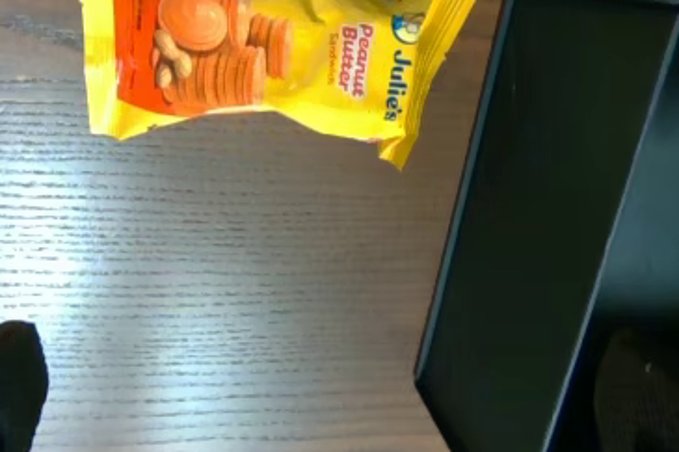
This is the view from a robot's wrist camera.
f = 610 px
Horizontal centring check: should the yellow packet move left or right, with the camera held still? Right.
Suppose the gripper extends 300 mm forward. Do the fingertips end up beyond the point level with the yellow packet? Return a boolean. True
